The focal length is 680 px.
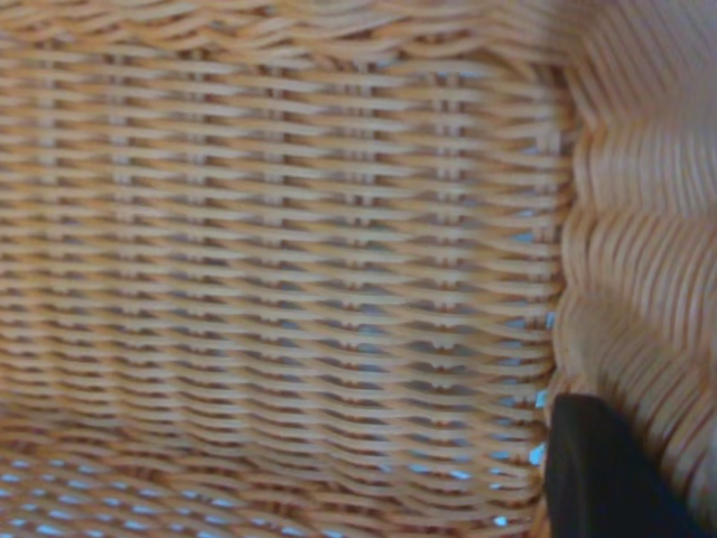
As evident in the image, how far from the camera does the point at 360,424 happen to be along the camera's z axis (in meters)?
0.201

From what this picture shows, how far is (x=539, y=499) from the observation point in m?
0.189

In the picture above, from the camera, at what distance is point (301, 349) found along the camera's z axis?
203mm

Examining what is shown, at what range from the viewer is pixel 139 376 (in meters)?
0.220

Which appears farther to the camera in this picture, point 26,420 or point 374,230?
point 26,420

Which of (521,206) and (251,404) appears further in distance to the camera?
(251,404)

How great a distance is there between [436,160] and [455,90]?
0.73 inches

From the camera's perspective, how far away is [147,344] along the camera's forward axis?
0.217 meters

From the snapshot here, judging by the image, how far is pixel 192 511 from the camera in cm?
20.8

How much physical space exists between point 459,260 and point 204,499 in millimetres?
107

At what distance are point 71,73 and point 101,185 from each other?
0.033 meters

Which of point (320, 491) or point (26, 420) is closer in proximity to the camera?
point (320, 491)

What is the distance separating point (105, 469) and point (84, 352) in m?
0.038

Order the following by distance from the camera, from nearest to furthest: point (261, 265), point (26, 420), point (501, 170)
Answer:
point (501, 170) → point (261, 265) → point (26, 420)

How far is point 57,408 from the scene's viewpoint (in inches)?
9.10

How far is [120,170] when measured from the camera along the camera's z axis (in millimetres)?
207

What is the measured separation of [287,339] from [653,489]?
0.411 feet

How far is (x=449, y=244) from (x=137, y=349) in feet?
0.347

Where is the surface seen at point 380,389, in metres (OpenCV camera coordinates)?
(0.008, 0.033, 0.197)

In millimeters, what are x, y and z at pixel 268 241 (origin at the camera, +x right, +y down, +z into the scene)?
(-25, -9, 198)

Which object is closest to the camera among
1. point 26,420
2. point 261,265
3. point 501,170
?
point 501,170

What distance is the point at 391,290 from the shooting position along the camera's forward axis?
191mm

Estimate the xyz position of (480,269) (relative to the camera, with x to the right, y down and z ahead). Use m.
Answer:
(0.034, -0.001, 0.184)
